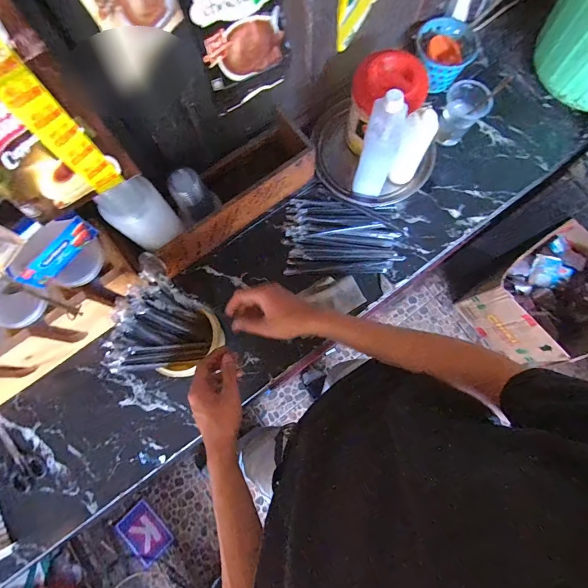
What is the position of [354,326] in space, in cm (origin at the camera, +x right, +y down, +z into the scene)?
(8.5, 4.5, 47.7)

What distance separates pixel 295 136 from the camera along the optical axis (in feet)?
2.441

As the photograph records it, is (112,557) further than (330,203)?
Yes

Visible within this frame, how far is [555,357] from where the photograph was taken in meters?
1.090

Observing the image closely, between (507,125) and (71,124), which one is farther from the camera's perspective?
(507,125)

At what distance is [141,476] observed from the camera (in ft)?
2.151

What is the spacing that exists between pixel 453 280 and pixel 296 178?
3.201 ft

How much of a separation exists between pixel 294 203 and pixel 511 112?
0.563m

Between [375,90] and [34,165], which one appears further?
[375,90]

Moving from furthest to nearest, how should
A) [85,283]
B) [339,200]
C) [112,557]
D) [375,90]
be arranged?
[112,557] → [339,200] → [375,90] → [85,283]

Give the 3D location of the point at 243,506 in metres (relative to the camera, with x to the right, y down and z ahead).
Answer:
(-0.062, 0.260, 0.420)

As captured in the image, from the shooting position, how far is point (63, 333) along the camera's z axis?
0.636 m

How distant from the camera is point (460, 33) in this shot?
0.805 metres

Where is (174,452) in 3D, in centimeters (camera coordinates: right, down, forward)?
(-23.4, 31.0, 67.2)

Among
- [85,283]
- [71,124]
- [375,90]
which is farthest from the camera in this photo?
[375,90]

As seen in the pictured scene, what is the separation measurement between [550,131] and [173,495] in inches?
63.63

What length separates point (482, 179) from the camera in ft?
2.572

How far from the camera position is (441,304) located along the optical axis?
4.697 ft

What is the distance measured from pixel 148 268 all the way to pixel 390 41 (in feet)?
2.389

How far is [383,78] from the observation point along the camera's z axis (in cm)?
65.9

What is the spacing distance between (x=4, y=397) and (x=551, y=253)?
1.681 m

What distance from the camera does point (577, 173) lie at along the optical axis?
779 millimetres

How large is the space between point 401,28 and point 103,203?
29.23 inches
